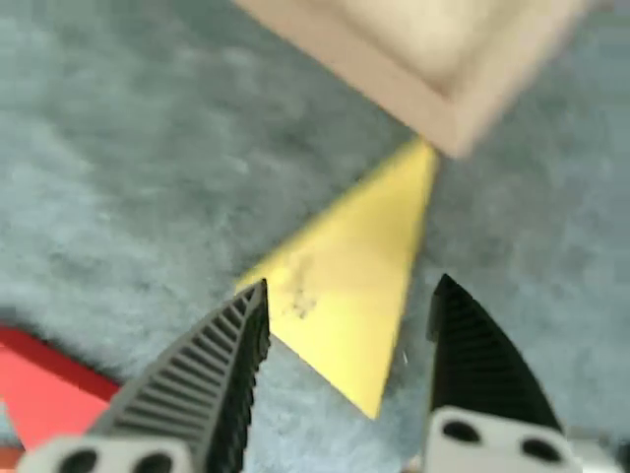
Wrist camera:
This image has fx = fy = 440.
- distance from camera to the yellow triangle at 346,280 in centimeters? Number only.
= 13.8
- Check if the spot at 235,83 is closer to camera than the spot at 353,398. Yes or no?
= Yes.
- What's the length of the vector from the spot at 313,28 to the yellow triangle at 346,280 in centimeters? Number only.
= 7.1
